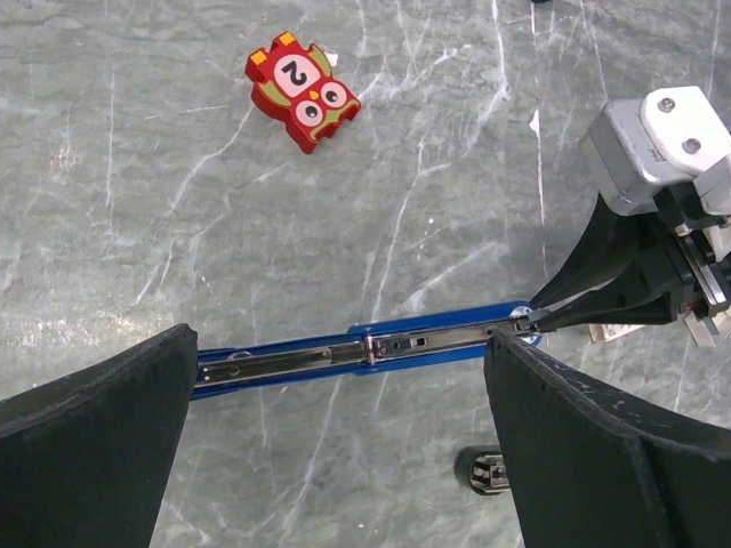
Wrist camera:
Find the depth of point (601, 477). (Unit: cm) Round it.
8 centimetres.
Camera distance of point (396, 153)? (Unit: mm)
360 millimetres.
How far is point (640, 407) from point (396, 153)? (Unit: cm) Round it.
30 centimetres.
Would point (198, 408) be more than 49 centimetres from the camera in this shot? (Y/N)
N.
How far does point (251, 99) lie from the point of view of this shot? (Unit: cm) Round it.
33 centimetres.
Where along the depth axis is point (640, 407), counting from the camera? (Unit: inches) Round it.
3 inches.
